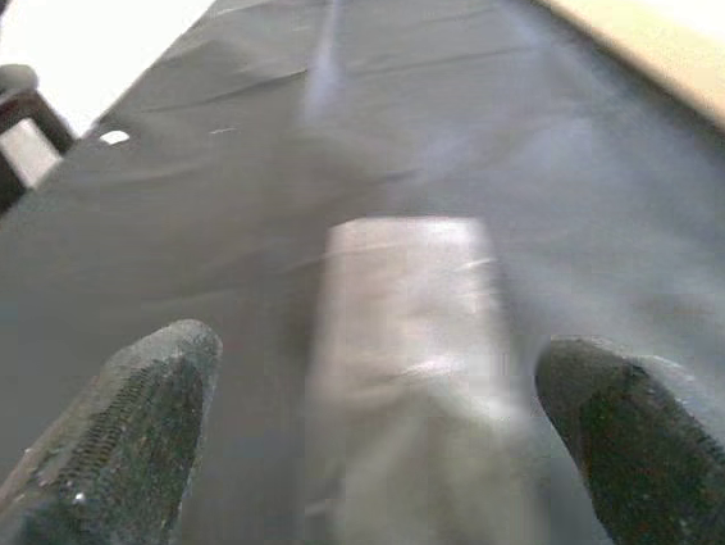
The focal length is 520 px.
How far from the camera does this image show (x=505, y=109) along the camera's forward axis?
0.320 m

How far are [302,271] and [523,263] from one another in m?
0.095

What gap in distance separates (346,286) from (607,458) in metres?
0.150

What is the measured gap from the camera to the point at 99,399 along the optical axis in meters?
0.068

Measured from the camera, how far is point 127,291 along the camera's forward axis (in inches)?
9.69

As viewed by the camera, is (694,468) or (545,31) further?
(545,31)

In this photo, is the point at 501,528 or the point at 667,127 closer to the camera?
the point at 501,528

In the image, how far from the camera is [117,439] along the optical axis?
0.211ft

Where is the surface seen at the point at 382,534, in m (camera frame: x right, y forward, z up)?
(0.006, 0.143, -0.072)

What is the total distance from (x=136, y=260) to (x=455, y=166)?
0.569 feet

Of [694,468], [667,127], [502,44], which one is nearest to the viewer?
[694,468]

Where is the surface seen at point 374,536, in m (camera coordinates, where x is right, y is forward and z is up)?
(0.003, 0.143, -0.073)

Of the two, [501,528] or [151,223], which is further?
[151,223]

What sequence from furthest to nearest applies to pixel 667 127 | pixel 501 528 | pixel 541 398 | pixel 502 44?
1. pixel 502 44
2. pixel 667 127
3. pixel 501 528
4. pixel 541 398

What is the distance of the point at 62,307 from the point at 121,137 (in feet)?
0.586

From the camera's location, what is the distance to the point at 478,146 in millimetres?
293

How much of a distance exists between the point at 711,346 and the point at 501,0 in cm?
38.6

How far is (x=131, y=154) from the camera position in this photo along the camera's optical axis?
1.167 feet

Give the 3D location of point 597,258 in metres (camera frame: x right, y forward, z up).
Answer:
(0.096, 0.215, 0.006)

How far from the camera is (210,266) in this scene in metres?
0.249

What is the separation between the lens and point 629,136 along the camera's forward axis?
0.279 metres

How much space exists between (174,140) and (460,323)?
257 mm

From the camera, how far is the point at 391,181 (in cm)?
27.9
